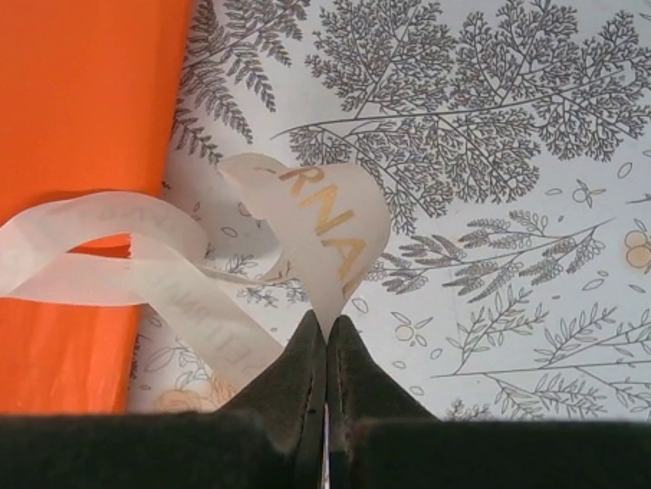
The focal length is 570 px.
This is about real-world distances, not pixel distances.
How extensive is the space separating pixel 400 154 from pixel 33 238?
0.163 metres

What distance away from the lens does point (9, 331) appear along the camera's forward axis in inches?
10.65

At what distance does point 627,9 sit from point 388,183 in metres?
0.117

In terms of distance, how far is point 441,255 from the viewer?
253 mm

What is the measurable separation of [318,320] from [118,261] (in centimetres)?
14.1

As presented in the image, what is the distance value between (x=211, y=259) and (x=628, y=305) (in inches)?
7.51

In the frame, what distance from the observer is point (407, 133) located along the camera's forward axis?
9.72 inches

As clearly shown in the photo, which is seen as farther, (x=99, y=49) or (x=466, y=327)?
(x=466, y=327)

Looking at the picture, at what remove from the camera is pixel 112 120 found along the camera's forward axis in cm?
23.9

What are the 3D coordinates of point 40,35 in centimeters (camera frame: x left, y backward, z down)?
(11.8, -23.5, -8.6)

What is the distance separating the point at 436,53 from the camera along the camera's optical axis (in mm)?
239

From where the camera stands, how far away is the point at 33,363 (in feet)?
0.889

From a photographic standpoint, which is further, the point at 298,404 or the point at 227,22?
the point at 227,22

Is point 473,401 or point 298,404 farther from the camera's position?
point 473,401

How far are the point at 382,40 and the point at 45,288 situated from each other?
0.183 m

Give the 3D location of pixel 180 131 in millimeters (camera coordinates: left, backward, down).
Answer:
(68, -266, -53)

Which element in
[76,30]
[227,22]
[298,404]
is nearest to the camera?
[298,404]

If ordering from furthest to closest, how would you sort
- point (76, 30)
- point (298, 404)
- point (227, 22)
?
point (227, 22) → point (76, 30) → point (298, 404)

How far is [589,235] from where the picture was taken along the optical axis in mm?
240

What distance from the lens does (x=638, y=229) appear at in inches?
9.29

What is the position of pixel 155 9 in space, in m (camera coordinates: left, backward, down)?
(0.068, -0.227, -0.094)

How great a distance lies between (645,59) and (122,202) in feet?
0.728

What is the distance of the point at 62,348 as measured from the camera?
0.874ft
